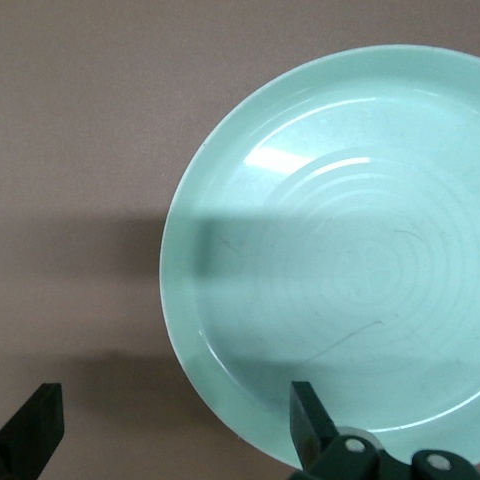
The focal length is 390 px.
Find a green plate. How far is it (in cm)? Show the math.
Location: (339, 255)
Opposite edges: (339, 54), (339, 424)
Apparent size = 424 - 54 = 370 px
True size ≈ 17.0 cm
Depth = focal length × true size / apparent size = 390 × 17.0 / 370 = 17.9 cm
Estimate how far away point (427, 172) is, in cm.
16.8
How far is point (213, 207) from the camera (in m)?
0.177
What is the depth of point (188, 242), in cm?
18.0
